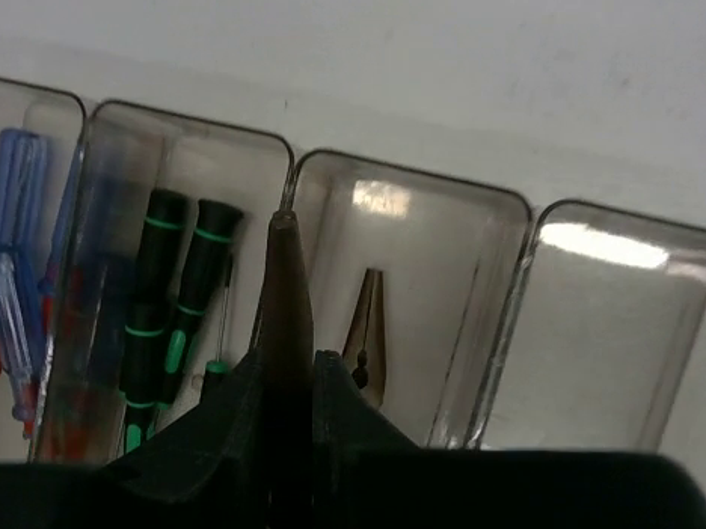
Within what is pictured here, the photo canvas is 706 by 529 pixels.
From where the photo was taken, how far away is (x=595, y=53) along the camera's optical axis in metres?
0.228

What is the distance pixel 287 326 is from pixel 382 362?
0.138 metres

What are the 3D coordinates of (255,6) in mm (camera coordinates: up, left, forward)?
(108, 41, 251)

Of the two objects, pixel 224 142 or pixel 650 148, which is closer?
pixel 650 148

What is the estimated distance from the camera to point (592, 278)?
23.2 cm

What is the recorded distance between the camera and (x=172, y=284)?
25.9cm

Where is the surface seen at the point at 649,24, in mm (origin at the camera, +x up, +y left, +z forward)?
(87, -107, 224)

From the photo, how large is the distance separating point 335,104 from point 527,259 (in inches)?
3.92

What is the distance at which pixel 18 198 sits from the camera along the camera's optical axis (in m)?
0.258

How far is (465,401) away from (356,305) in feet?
0.197

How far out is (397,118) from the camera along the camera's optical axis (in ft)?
0.795

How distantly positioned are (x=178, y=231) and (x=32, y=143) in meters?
0.079

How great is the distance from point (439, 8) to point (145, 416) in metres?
0.210

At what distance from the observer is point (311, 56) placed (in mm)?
248

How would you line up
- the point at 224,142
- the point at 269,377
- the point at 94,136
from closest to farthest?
the point at 269,377
the point at 94,136
the point at 224,142

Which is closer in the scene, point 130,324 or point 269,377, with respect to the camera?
point 269,377

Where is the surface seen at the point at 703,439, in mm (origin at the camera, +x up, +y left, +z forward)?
(-67, -134, 228)

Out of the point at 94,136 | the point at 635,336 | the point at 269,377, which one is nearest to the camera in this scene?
the point at 269,377

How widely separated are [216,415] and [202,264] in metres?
0.158

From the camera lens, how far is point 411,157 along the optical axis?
24.2 centimetres

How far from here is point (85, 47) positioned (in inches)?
10.48

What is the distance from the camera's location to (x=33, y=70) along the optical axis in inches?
10.65

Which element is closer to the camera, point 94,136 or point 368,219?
point 94,136
